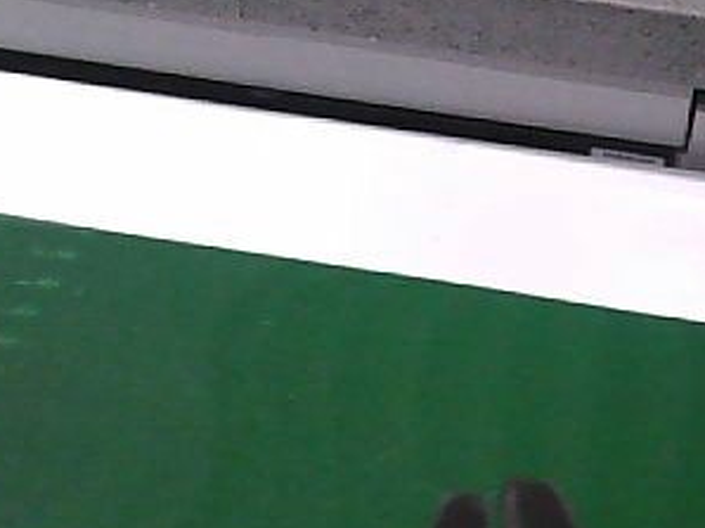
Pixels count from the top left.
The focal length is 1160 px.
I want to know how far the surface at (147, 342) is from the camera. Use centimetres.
40.6
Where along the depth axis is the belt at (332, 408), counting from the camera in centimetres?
37.9
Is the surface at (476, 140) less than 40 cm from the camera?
no
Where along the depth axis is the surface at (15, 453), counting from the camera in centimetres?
37.3
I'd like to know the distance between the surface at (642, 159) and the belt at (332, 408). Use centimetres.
28.4
